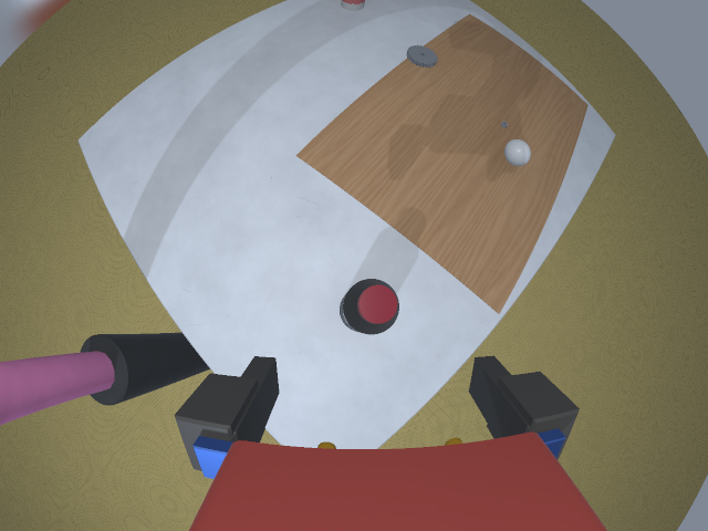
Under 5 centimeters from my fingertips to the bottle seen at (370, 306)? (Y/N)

N.

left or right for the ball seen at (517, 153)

right

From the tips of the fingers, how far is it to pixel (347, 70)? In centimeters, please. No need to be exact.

44

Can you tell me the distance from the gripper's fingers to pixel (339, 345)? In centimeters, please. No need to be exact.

20

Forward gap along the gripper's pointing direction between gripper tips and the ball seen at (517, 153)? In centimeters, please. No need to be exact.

26

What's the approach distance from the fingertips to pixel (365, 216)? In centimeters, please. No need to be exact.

24

